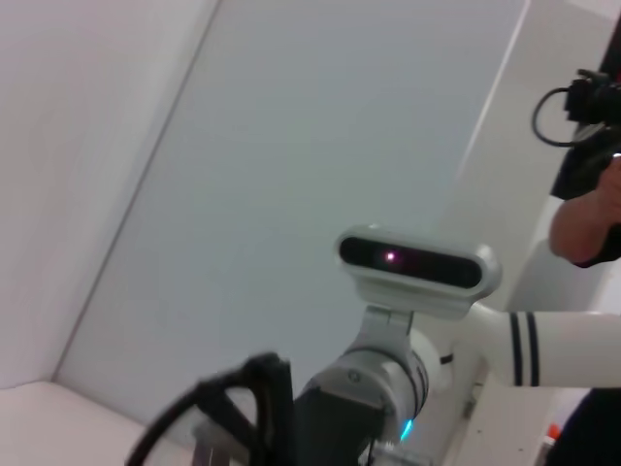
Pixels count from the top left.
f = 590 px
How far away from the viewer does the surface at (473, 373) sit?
70.7 inches
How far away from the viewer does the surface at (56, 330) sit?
29.2 inches
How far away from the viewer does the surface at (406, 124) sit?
29.2 inches
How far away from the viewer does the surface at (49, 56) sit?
21.8 inches
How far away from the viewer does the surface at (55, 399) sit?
28.5 inches
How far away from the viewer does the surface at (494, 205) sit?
74.4 inches
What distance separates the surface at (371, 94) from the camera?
29.6 inches
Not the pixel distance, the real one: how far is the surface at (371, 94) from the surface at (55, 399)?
21.3 inches
